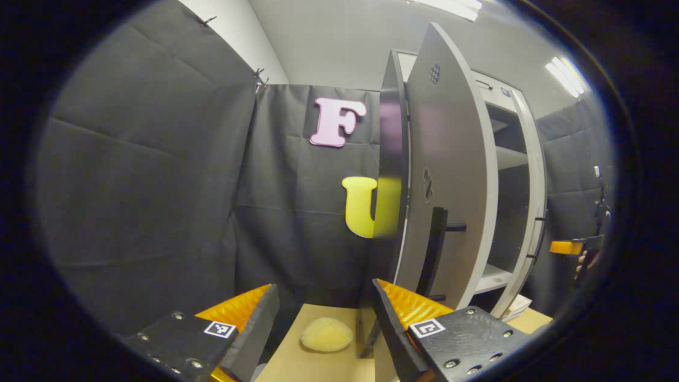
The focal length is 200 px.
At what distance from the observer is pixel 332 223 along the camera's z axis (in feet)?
2.82

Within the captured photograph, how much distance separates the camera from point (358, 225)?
0.86m

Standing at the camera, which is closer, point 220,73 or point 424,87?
point 424,87

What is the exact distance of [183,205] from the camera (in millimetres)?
495

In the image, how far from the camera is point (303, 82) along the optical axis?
2185 millimetres

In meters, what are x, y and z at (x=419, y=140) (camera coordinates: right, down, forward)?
(0.162, -0.113, 0.355)

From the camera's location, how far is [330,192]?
2.904 ft

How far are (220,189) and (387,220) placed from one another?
65.6cm

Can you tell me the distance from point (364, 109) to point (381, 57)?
1.37 metres

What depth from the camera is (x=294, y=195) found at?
0.85 metres

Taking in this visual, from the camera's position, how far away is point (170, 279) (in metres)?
0.38

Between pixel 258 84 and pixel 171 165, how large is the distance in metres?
0.78

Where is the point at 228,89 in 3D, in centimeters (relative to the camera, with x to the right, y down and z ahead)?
(-50.6, -53.7, 67.3)

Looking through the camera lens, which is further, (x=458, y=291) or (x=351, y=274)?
(x=351, y=274)

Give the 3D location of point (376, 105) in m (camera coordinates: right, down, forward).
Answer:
(0.221, -0.551, 1.006)

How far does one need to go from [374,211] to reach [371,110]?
0.63m

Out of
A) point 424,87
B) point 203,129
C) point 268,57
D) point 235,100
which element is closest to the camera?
point 424,87

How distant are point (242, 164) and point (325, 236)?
54.4 cm

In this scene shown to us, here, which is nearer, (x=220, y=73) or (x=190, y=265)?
(x=190, y=265)

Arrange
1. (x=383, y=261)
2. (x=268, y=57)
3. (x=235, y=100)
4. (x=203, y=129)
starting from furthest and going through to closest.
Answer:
(x=268, y=57) > (x=235, y=100) > (x=203, y=129) > (x=383, y=261)

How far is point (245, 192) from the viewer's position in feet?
2.63

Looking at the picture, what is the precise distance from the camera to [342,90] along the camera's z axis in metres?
0.99

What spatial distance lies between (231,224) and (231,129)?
1.628 feet
